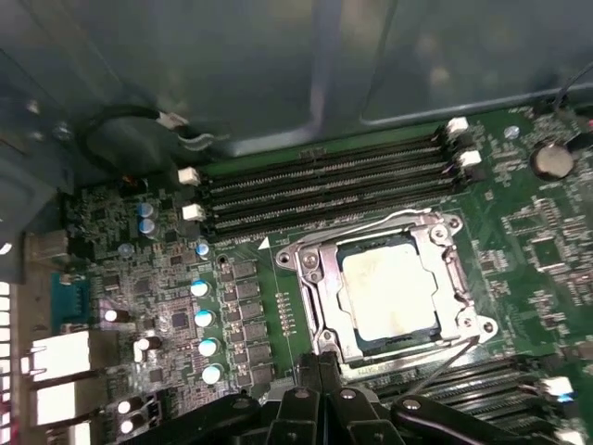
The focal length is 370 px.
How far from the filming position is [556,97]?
20.6cm

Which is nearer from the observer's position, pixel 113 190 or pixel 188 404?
pixel 188 404

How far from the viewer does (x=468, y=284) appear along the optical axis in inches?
7.65

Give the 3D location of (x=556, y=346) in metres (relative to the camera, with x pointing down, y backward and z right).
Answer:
(0.061, -0.187, 0.134)

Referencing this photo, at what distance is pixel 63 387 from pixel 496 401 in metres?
0.20

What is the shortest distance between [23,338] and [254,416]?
11.8cm

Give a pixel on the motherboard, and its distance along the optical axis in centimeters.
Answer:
(168, 298), 19.2 centimeters

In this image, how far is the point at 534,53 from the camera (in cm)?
17.9

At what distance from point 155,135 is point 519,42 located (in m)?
0.18

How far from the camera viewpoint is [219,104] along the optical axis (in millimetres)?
171

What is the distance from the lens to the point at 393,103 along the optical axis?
198mm

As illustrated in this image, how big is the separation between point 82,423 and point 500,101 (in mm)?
276

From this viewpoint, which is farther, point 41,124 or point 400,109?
point 400,109

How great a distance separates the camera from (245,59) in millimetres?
147

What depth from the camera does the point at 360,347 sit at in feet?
0.60

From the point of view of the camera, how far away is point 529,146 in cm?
21.7

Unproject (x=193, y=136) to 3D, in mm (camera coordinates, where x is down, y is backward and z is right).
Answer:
(-47, -190, -53)

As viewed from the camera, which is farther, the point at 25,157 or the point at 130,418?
the point at 130,418
